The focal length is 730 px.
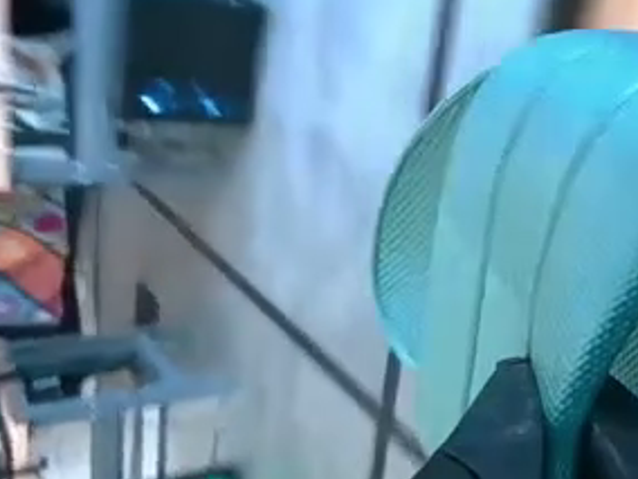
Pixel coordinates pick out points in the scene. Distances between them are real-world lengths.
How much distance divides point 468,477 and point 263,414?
2772 millimetres

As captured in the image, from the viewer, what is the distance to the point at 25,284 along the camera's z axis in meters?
4.85

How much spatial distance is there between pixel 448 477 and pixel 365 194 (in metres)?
2.08

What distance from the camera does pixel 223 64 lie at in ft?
9.13

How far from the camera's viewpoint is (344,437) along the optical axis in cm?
228.1

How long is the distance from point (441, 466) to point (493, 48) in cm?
169.6

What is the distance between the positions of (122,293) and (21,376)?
2.524 ft

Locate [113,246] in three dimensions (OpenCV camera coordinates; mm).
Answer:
(-1073, 45, 4237)

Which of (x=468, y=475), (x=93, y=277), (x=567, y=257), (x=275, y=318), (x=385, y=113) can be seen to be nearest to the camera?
(x=468, y=475)

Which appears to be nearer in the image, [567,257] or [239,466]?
[567,257]

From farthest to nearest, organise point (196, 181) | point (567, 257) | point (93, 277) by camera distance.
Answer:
point (93, 277)
point (196, 181)
point (567, 257)

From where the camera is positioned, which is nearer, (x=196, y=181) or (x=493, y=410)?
(x=493, y=410)

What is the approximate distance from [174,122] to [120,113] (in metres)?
0.20

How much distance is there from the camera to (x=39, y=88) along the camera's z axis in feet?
9.77

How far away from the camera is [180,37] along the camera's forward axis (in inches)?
106.08

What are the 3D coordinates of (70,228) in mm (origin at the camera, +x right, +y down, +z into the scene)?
(-1515, -59, 4996)

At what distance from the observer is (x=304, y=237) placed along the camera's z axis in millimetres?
2467

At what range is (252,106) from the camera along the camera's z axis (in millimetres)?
2773

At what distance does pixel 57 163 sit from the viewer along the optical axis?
9.557 ft

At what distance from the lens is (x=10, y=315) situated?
4.84 metres

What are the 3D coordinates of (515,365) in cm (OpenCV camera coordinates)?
(2.8, 1.8, 10.1)

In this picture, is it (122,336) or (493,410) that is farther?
(122,336)

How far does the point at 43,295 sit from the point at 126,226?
117.7 centimetres
